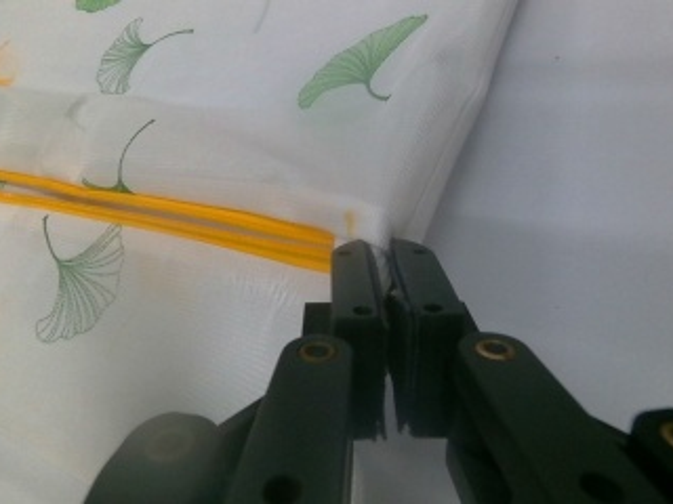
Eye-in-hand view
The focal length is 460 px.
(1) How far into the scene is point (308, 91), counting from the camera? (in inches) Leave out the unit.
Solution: 7.4
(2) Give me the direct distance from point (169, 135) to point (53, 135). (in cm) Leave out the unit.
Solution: 7.9
